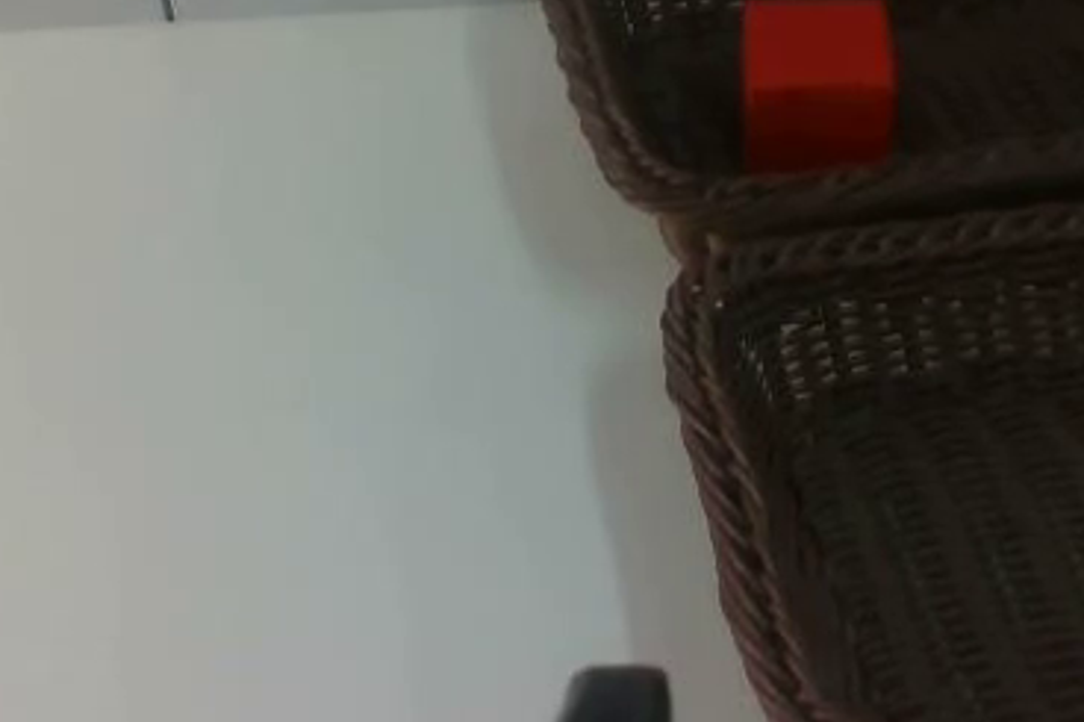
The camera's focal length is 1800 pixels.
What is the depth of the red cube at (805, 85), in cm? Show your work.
Real size: about 5.0 cm
Edges: (743, 85), (894, 85)
Apparent size = 894 - 743 = 151 px
Depth = focal length * real size / apparent size = 1800 * 5.0 / 151 = 59.6 cm
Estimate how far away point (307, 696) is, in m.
0.506
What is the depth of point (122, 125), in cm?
69.1
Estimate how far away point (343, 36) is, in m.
0.736
